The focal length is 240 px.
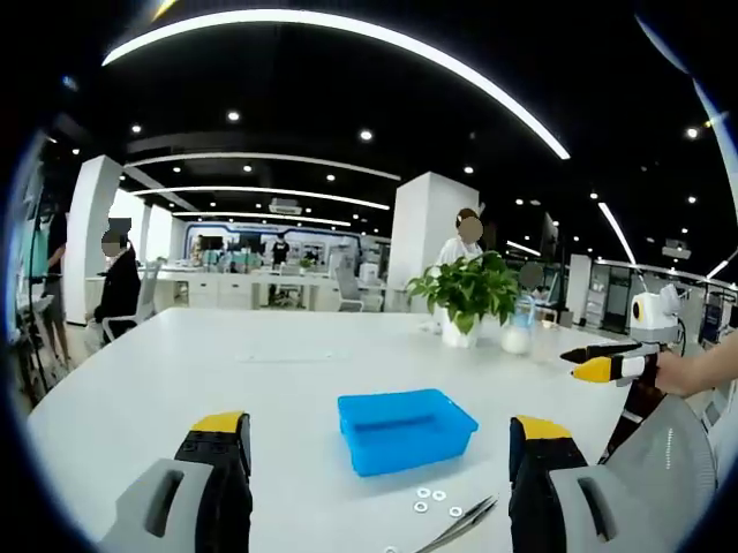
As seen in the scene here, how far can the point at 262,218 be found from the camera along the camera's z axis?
4761 mm

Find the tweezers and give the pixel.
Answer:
[462,523]

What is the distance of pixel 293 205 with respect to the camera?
4.790 metres

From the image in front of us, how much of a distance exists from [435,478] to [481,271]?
0.646 meters

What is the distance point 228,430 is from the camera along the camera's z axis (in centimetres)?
7.8

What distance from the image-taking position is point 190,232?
4.396 m

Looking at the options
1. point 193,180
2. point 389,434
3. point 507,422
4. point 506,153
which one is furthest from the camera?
point 193,180

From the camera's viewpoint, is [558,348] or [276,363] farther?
[558,348]

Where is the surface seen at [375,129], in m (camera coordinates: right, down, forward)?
(-0.083, -2.059, 2.404)

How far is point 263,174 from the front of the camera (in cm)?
368.1

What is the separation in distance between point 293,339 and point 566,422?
750 millimetres

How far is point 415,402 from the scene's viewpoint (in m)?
0.365

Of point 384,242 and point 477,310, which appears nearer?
point 477,310

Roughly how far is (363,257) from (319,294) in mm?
2461

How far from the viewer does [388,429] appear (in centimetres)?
33.5

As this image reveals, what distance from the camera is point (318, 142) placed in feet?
8.951

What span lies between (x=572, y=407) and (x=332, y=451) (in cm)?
49.9

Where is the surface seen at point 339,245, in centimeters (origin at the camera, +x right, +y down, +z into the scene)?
(-91.3, -116.8, 507.5)
